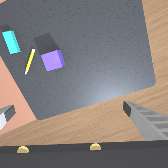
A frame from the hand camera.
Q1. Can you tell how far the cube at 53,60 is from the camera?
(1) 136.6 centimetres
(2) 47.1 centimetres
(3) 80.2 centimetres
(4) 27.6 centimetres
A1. (4)

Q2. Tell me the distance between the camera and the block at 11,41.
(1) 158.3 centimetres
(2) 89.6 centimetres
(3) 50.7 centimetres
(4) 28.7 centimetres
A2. (4)

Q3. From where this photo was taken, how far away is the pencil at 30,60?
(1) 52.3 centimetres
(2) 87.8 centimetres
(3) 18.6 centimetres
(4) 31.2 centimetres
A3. (4)

